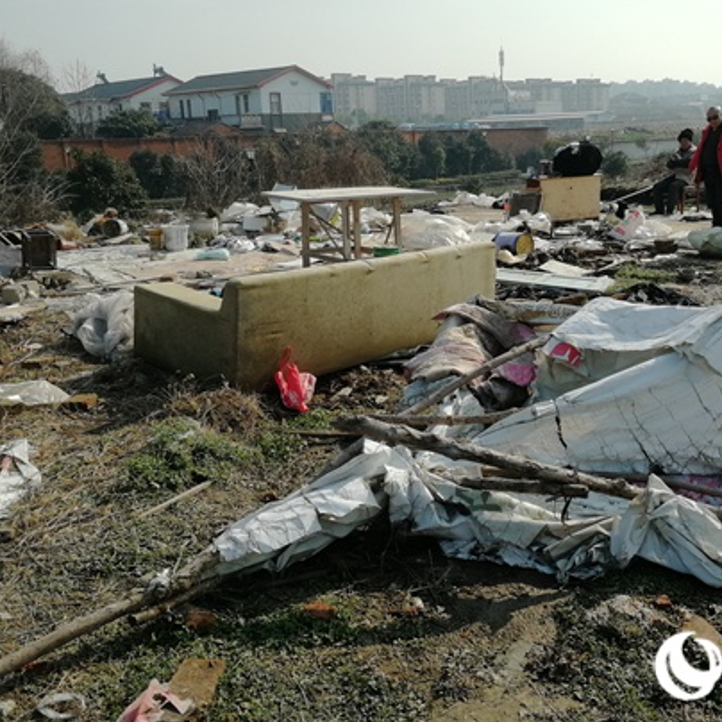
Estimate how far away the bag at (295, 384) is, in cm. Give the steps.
Endpoints: (288, 347), (288, 410)
Real span: about 32.3 cm
Span in pixels = 410 - 347 = 63 px
Focal length: about 840 px
Distance from the camera = focal length * real span / span in pixels = 840 * 32.3 / 63 = 430.7 cm
